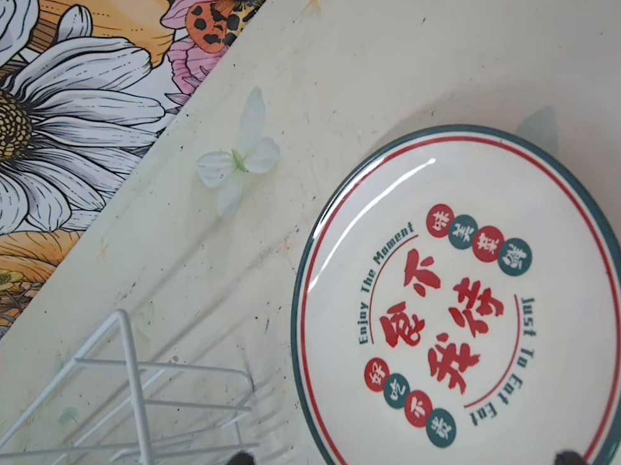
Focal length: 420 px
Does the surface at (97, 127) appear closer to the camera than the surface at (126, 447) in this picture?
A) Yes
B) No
B
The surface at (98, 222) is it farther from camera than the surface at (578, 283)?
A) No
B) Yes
B
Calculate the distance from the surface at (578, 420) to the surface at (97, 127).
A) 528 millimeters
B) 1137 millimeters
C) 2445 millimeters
A
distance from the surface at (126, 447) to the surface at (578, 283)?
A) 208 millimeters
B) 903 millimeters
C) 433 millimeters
C
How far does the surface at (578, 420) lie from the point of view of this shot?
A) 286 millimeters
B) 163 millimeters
B
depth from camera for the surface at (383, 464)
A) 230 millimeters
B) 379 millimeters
A
